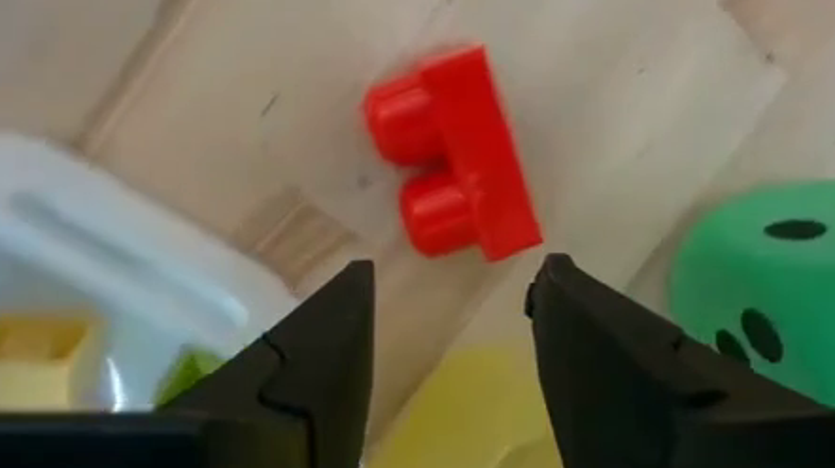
| TCP to the green block at column 834, row 272 along tool axis | 5.4 centimeters. |
| gripper approach offset of the small red two-stud plastic block at column 435, row 116 | 7.5 centimeters. |
| three-part fingertip move to the yellow block at column 469, row 453 | Right: 1.0 centimeters; down: 7.4 centimeters; forward: 3.5 centimeters. |
| left or right from the gripper to the green block at column 834, row 272 | Right. |
